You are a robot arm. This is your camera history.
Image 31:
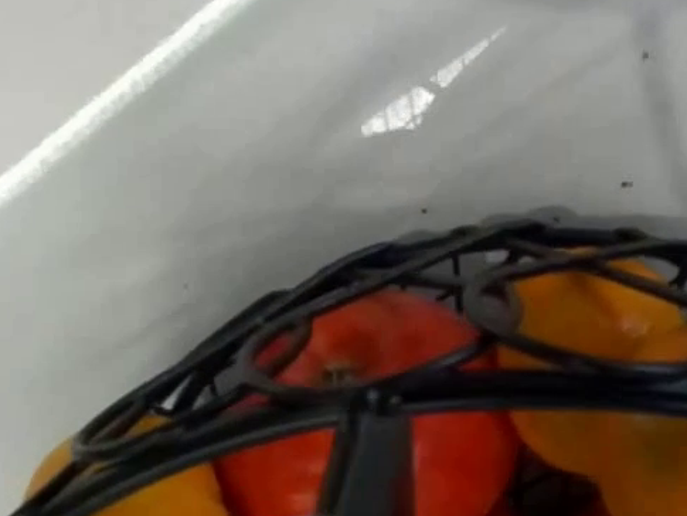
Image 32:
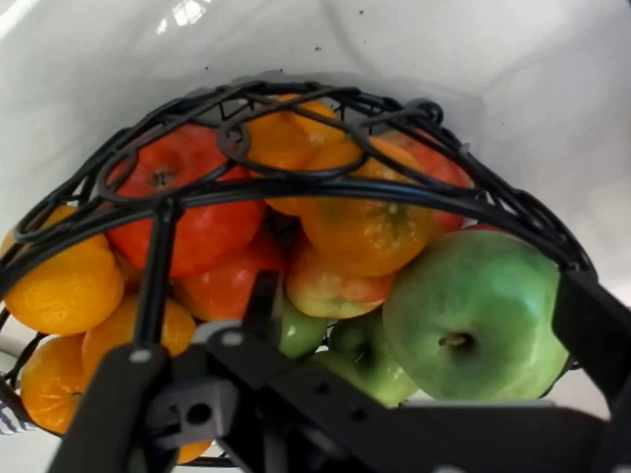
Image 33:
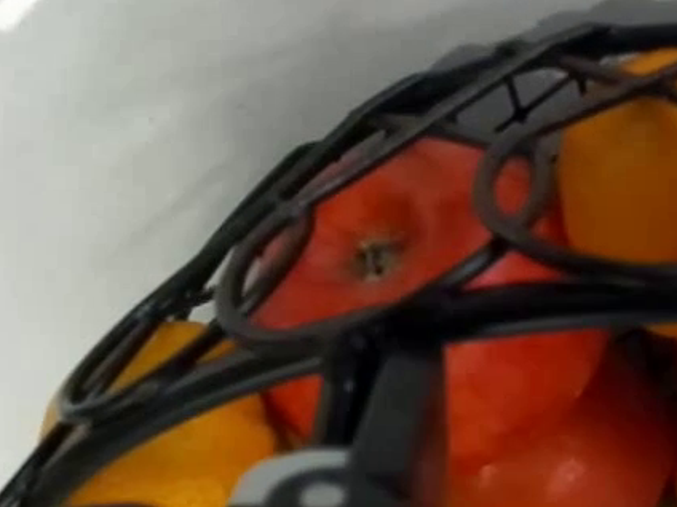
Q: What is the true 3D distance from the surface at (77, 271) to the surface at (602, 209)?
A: about 18.0 cm
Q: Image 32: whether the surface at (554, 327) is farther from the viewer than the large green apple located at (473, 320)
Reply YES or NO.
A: NO
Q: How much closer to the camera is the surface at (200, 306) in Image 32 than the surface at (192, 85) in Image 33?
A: 3.8 cm
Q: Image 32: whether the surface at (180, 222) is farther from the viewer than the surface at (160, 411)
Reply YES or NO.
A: YES
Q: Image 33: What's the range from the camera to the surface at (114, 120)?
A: about 28.4 cm
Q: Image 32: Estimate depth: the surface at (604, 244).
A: about 36.1 cm
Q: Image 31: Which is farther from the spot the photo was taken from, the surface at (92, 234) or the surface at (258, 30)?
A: the surface at (92, 234)
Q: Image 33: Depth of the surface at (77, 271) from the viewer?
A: about 32.8 cm
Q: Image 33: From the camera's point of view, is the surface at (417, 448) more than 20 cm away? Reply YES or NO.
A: NO
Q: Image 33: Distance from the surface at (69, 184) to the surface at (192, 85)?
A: about 5.0 cm
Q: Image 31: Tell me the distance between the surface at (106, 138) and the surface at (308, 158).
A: about 5.1 cm
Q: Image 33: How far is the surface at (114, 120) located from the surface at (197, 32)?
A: about 3.6 cm
